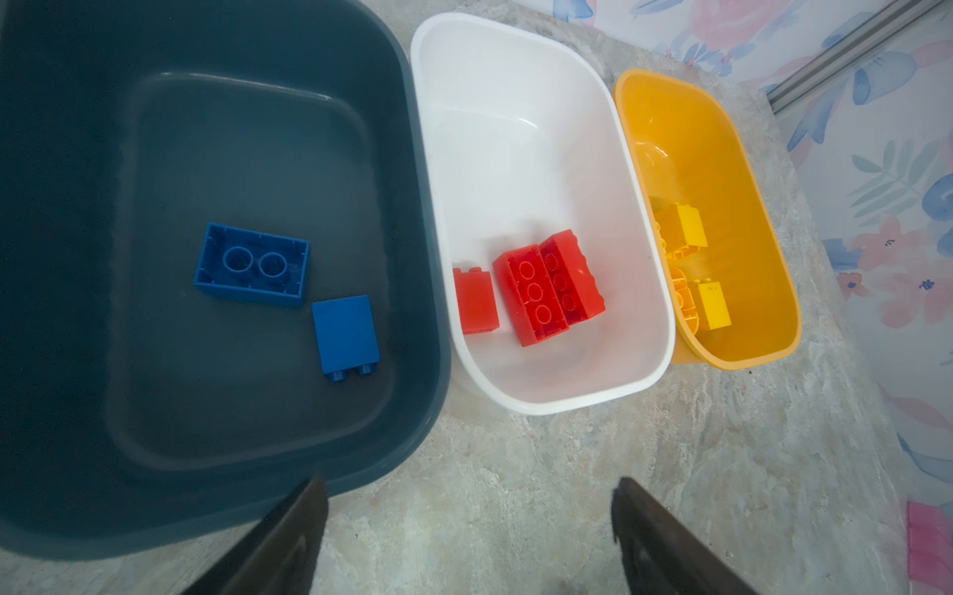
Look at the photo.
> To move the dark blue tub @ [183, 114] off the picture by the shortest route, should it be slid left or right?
left
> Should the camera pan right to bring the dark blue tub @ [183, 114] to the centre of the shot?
no
